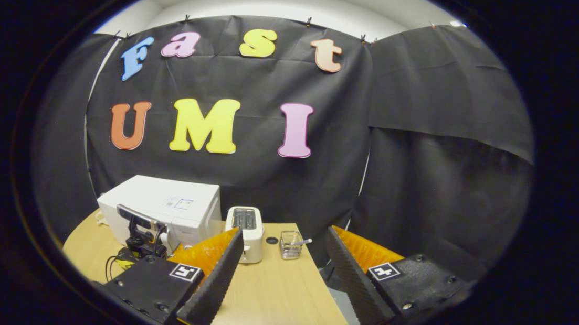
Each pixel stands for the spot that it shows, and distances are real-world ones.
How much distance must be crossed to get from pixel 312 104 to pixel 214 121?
0.524 m

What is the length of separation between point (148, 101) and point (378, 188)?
1348 millimetres

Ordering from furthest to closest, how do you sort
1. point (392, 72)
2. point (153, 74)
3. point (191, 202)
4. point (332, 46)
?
point (332, 46) → point (392, 72) → point (153, 74) → point (191, 202)

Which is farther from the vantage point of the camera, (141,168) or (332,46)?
(332,46)

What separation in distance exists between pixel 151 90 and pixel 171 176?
1.813 ft

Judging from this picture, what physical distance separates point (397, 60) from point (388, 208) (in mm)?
929

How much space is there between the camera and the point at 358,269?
75mm

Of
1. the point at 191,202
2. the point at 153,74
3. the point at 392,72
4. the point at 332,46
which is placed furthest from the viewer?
the point at 332,46

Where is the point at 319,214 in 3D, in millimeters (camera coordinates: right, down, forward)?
(188, 360, 979)

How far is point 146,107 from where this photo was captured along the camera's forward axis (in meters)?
0.602

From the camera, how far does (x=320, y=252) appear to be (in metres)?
1.074

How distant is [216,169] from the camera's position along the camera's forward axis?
81.8 cm

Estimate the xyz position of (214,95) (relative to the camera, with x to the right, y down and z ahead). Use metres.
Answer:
(-0.388, -0.403, 0.755)

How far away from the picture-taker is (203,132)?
0.779 meters

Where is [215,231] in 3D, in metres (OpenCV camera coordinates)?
(-0.275, 0.295, 0.537)

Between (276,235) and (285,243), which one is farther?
(276,235)

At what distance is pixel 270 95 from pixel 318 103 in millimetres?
261

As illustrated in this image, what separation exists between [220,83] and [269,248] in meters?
0.938

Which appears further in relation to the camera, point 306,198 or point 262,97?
point 306,198

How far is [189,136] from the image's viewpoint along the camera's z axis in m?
0.757

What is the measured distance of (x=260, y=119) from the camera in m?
0.829

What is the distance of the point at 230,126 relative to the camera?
0.811 m

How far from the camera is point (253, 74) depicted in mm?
771
